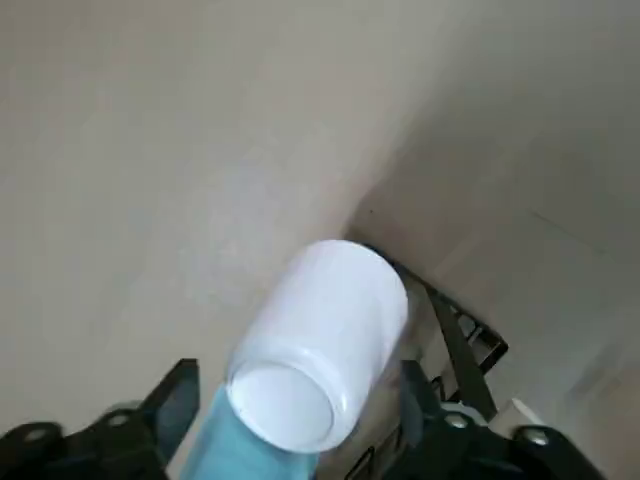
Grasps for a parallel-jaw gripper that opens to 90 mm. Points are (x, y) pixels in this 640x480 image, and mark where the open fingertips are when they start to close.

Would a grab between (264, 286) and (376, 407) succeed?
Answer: Yes

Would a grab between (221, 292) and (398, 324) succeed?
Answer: No

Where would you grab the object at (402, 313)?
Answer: [[247, 284], [389, 403]]

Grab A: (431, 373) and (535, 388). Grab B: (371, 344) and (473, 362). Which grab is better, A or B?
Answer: A

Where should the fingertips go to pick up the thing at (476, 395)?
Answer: [[437, 405], [534, 364]]

